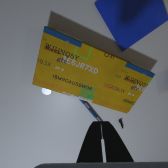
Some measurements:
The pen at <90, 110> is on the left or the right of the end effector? Hmm, left.
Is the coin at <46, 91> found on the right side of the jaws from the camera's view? No
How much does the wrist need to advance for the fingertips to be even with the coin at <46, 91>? Approx. 12.6 centimetres.
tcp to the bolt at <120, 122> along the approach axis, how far Approximately 13.1 centimetres.
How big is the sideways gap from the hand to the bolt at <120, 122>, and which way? I'd say 7.0 centimetres right.
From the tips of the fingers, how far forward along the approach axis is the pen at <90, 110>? About 12.7 centimetres along the axis.
